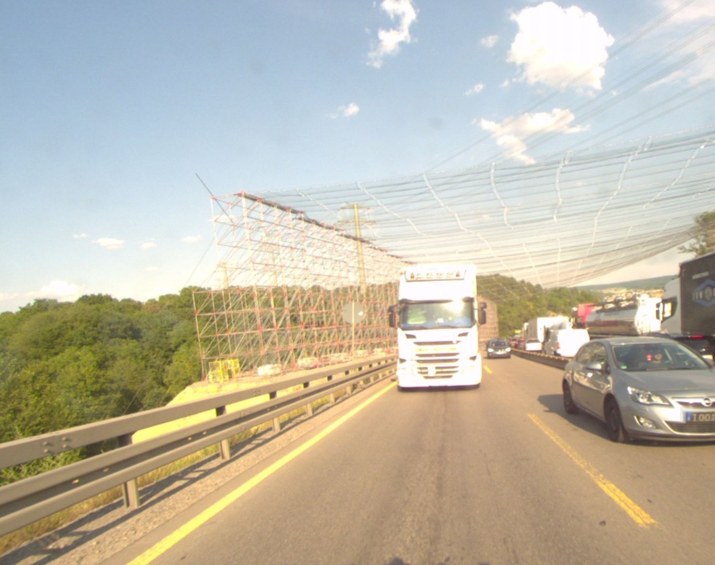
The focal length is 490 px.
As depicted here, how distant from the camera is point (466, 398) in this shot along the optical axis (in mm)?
12812

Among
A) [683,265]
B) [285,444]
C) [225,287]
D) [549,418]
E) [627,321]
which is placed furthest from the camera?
[225,287]

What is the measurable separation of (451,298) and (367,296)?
55.4 meters

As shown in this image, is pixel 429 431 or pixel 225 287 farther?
pixel 225 287

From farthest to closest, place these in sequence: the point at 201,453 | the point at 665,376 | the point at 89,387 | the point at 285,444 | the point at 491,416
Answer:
the point at 89,387 > the point at 491,416 > the point at 285,444 > the point at 665,376 > the point at 201,453

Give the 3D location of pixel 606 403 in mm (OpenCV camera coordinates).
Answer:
(3727, 1779, 6667)

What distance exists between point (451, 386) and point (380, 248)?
64.0 m

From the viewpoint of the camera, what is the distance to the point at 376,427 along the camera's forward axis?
947cm

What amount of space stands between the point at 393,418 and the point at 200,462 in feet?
17.4

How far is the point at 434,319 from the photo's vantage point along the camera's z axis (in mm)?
15929

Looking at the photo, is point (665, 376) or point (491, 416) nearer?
point (665, 376)

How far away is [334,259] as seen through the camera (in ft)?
201

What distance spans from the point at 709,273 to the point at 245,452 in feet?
47.7

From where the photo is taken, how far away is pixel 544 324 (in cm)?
5635

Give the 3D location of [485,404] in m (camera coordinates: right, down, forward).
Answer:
(3.19, 2.97, 11.54)

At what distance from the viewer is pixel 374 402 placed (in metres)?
13.2

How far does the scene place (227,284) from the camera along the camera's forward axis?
153 feet

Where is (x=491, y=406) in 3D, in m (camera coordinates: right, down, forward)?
(3.23, 2.93, 11.09)

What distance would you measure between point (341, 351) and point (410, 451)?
52.7 meters

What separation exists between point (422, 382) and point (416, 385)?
201 millimetres

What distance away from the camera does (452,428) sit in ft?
28.8

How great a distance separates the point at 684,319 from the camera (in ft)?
51.2

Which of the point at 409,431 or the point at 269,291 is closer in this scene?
the point at 409,431
